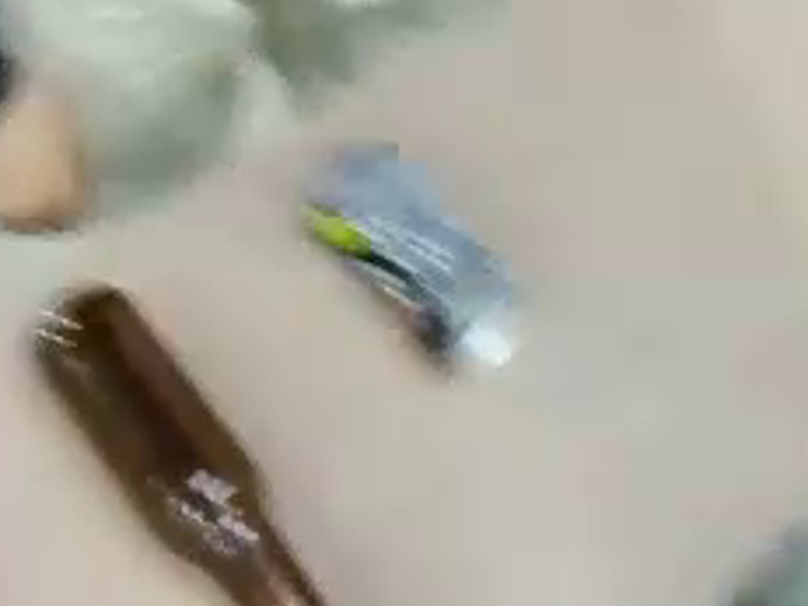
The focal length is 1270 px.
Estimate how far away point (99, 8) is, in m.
0.69
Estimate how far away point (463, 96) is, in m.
0.65
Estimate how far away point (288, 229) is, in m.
0.60
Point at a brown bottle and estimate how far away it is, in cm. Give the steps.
Pixel: (141, 411)
Edge pixels: (147, 525), (243, 453)
Size in pixels = sqrt((243 - 147)^2 + (525 - 453)^2) = 120 px
True size: about 4.9 cm
Depth = focal length * true size / size in pixels = 1270 * 4.9 / 120 = 51.9 cm
